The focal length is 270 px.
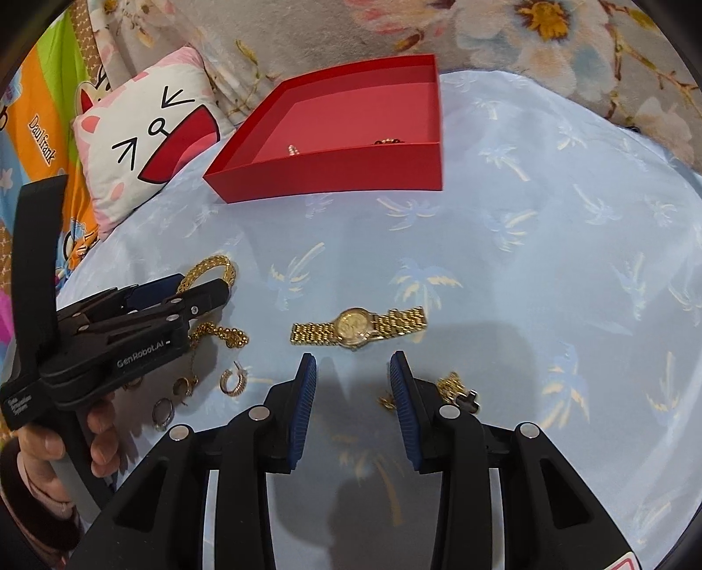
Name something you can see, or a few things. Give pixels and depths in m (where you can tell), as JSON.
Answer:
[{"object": "gold watch", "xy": [358, 327], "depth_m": 0.143}, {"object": "gold necklace", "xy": [456, 388]}, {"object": "bangle", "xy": [211, 265]}]

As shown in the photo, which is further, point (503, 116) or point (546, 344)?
point (503, 116)

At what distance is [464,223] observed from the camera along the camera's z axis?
177mm

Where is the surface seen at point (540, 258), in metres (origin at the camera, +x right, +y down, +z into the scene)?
(0.121, -0.024, 0.144)

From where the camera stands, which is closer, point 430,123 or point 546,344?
point 546,344

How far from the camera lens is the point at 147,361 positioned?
99mm

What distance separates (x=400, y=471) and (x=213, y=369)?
0.411 ft

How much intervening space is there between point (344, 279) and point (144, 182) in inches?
19.44

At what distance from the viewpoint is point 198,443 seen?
6.2 centimetres

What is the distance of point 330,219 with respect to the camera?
212mm

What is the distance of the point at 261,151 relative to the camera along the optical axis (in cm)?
31.7

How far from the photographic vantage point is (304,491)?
10.2cm

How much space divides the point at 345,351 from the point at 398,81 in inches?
15.06

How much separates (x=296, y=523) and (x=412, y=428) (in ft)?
0.266

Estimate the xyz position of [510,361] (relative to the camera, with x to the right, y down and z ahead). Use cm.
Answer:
(7.9, 3.3, 11.7)

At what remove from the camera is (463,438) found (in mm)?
64

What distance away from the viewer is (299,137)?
0.303m

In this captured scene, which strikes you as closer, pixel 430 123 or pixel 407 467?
pixel 407 467
